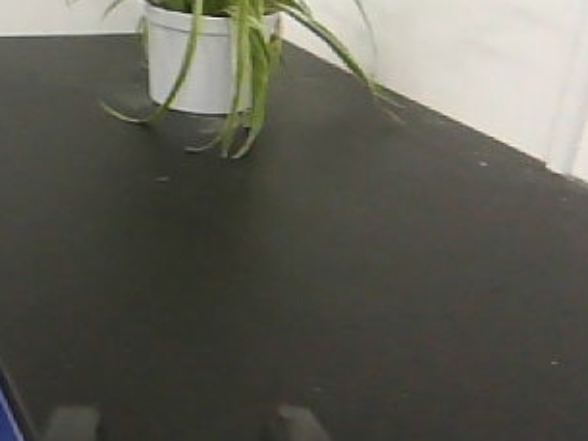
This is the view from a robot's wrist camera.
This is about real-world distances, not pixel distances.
direct distance pixel column 80, row 66–pixel column 33, row 255 ... 633 mm
Euclidean distance pixel column 448, row 168 to pixel column 214, row 116 ... 299 mm
camera proximity pixel column 411, row 372 vs pixel column 448, row 168 ... pixel column 411, row 372
pixel column 214, row 116 camera range ... 1227 mm
pixel column 434, row 189 range from camera ... 1075 mm
closest to lens, pixel column 33, row 255 or pixel column 80, row 66 ... pixel column 33, row 255
3D distance between pixel column 434, row 189 and pixel column 295, row 41 ... 662 mm
